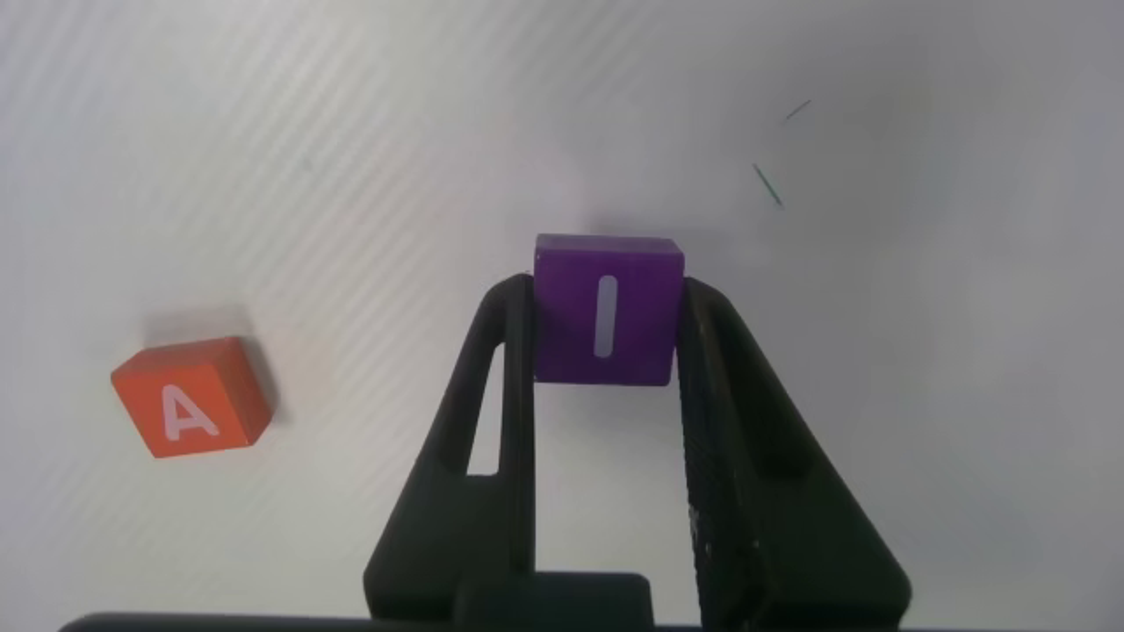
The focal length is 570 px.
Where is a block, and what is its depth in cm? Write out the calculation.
Pixel: (194, 397)
Opposite edges: (184, 345), (199, 451)
Size in the image = √((199 - 184)² + (451 - 345)²) = 107 px
Actual size ≈ 3.0 cm
Distance = focal length · actual size / size in the image = 570 · 3.0 / 107 = 16.0 cm
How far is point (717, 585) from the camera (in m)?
0.080
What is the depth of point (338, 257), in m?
0.151
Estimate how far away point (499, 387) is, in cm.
16.9
